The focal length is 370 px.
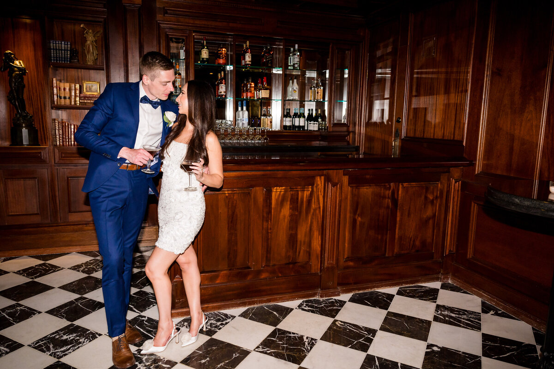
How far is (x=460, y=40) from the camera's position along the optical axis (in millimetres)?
3504

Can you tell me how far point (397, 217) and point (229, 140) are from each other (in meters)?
2.52

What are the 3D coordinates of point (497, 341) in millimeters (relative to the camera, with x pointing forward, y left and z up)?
(2557, -1527, -1084)

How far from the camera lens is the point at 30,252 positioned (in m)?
4.23

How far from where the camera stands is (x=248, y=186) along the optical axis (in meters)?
2.86

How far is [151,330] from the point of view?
102 inches

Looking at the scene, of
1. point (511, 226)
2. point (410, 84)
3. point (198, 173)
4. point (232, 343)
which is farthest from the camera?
point (410, 84)

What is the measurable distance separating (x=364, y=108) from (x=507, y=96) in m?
2.48

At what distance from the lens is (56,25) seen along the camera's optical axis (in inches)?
181

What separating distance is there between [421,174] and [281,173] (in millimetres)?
1375

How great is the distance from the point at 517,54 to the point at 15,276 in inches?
193

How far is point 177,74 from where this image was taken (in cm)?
486

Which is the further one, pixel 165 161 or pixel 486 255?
pixel 486 255

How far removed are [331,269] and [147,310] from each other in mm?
1534

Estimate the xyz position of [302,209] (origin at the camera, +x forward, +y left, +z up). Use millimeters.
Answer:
(3031, -210, -209)

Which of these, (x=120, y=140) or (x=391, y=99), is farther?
(x=391, y=99)

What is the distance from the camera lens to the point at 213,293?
2887mm

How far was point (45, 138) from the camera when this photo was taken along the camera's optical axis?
4.67m

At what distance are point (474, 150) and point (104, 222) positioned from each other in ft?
10.3

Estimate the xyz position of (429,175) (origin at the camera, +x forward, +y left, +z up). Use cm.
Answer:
(341, -141, 9)

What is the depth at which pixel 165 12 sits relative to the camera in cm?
461

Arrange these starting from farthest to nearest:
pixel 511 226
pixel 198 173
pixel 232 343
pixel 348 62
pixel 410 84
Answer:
pixel 348 62 > pixel 410 84 > pixel 511 226 > pixel 232 343 > pixel 198 173
